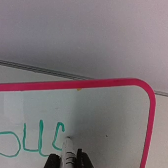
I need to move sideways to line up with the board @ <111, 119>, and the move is 4 centimetres right.
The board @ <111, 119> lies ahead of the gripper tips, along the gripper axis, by 5 centimetres.
